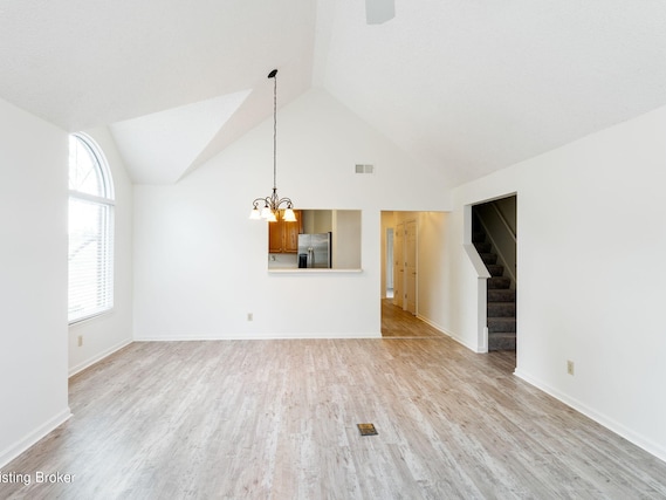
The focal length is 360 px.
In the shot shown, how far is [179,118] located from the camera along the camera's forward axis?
407cm

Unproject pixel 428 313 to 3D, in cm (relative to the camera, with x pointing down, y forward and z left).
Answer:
(117, 671, -177)

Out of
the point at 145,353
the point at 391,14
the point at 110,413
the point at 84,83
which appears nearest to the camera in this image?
the point at 391,14

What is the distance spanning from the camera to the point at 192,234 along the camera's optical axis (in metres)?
5.28

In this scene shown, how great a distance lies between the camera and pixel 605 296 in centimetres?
294

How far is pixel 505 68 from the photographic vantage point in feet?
9.70

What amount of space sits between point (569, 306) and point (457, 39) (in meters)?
2.53

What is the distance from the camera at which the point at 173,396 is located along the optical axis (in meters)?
3.26

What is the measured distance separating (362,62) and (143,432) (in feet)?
13.8

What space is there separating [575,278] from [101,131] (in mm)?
5303

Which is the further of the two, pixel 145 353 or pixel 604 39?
pixel 145 353

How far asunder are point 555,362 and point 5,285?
4468 mm

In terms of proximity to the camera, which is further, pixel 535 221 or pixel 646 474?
pixel 535 221

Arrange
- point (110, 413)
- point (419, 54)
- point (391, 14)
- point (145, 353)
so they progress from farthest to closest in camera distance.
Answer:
point (145, 353), point (419, 54), point (110, 413), point (391, 14)

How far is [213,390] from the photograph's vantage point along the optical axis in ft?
11.2

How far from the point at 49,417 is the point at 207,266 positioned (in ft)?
9.54

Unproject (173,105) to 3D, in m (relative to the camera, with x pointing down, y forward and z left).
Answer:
(-1.43, 3.48, 1.59)

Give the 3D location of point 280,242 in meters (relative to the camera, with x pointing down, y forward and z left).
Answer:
(-0.16, 8.11, 1.22)

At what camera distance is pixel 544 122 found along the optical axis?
3223 millimetres

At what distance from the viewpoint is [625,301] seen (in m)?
2.75

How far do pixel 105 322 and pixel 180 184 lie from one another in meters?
2.17

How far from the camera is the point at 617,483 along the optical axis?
7.12 ft

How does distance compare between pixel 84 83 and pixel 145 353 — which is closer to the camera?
pixel 84 83
